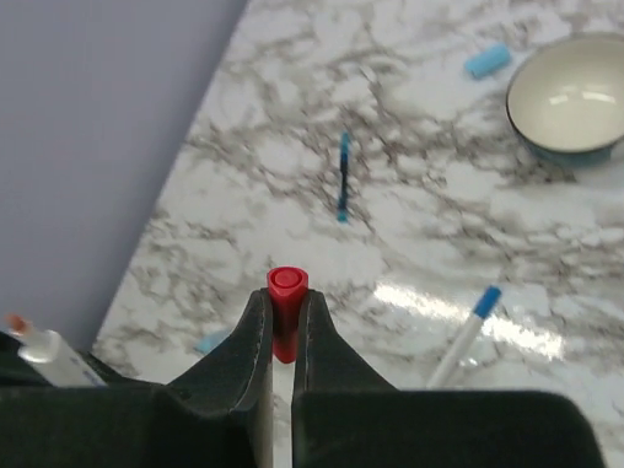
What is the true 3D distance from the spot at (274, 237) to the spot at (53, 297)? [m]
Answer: about 0.344m
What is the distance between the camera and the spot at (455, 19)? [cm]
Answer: about 56.8cm
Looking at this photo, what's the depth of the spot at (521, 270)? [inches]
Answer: about 17.1in
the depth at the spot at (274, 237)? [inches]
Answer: about 23.4in
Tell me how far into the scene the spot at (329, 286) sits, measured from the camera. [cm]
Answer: about 53.2cm
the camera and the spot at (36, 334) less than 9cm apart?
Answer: no
